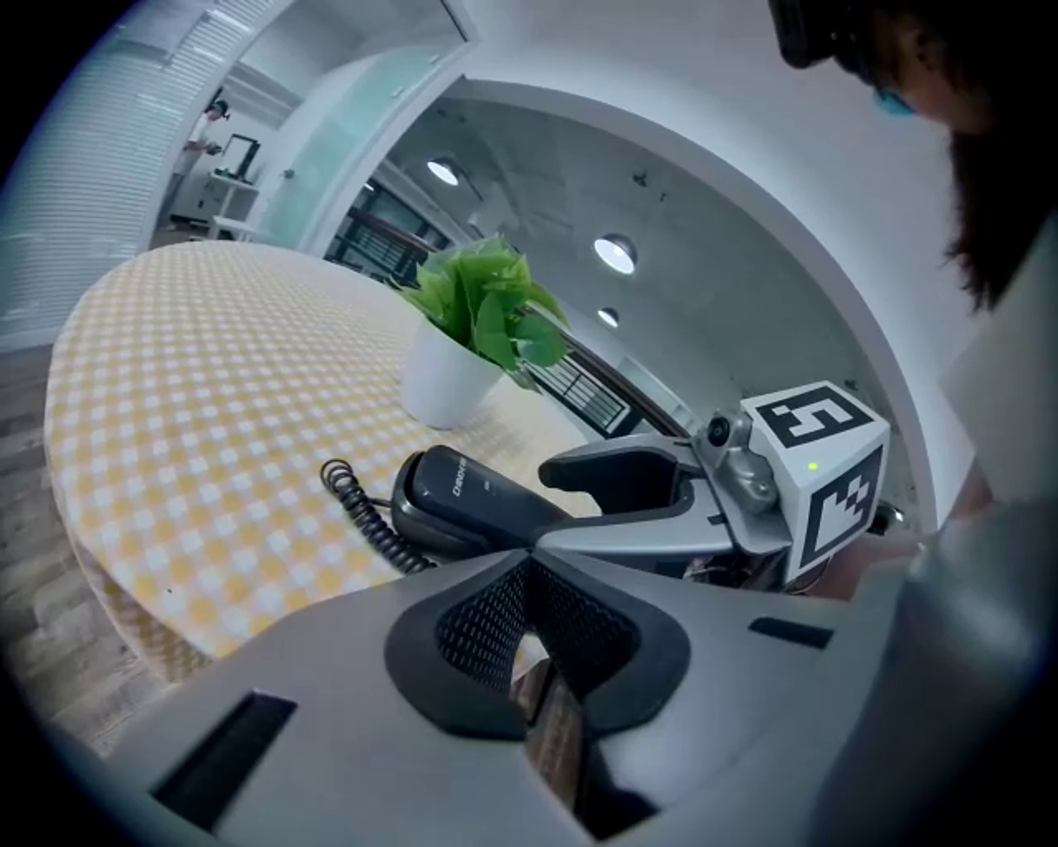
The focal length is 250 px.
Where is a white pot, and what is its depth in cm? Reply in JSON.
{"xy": [447, 381], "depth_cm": 22.7}
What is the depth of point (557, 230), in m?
4.301
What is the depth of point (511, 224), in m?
3.904
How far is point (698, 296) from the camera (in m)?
3.393
